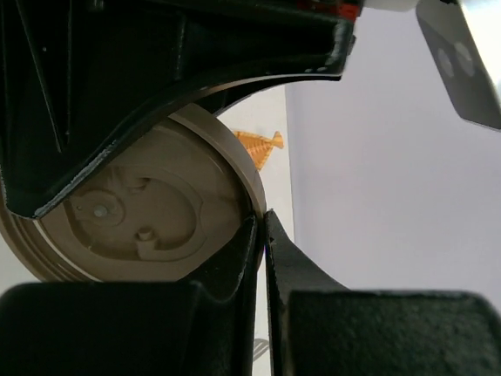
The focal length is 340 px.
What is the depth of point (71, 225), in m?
0.152
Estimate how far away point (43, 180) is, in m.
0.100
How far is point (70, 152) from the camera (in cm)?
9.6
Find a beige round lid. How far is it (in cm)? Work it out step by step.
Pixel: (175, 196)
Opposite edges: (4, 237), (257, 174)
Span in the image = √((257 − 4)² + (237 − 174)²) = 261 px
Real span ≈ 11.2 cm
Depth = focal length × real span / span in the image = 340 × 11.2 / 261 = 14.6 cm
